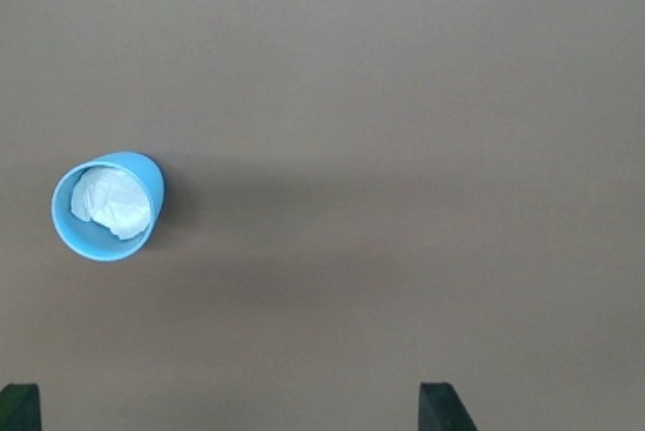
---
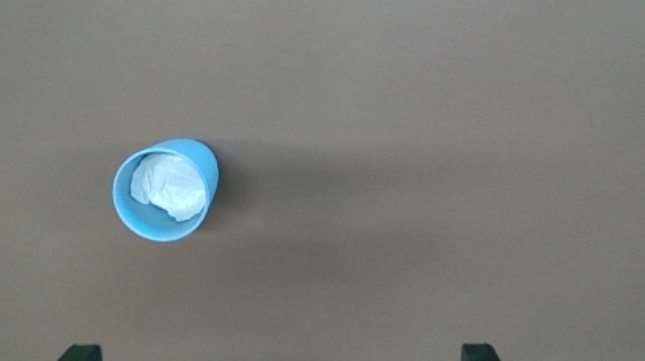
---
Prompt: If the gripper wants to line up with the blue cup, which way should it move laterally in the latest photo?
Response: left

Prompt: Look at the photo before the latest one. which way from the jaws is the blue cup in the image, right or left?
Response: left

